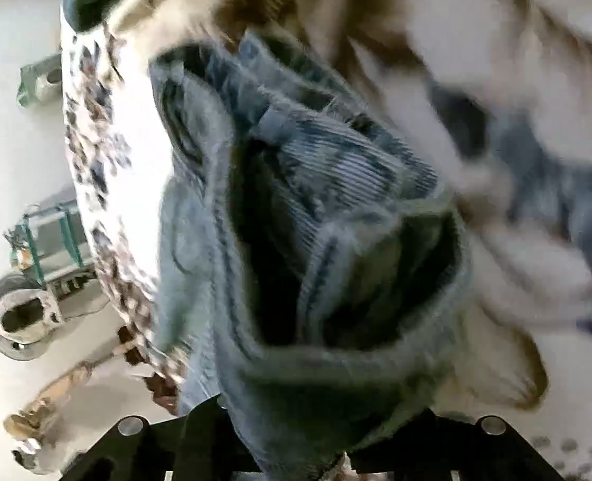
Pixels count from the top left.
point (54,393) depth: 1180 millimetres.
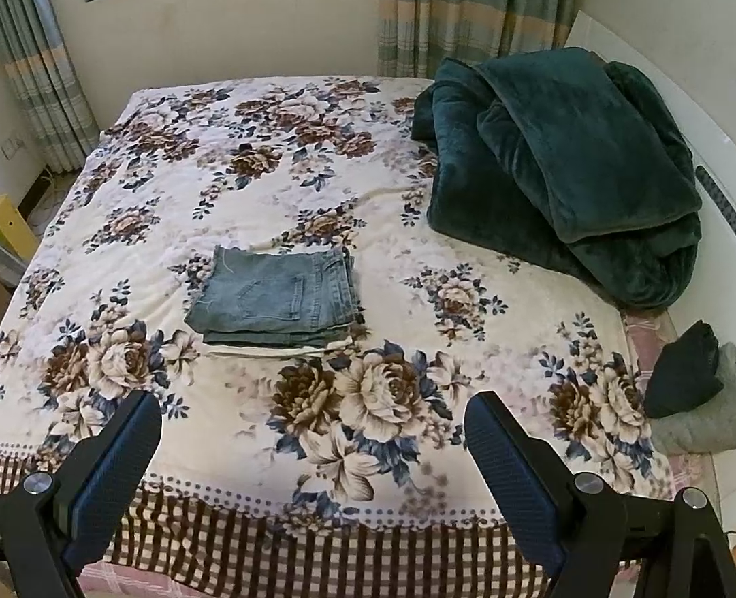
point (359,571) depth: 600 millimetres.
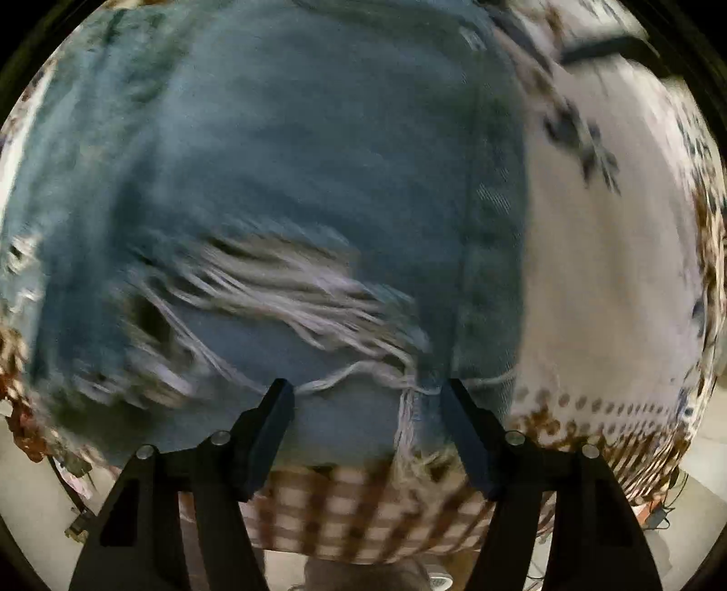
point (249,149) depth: 157 millimetres.
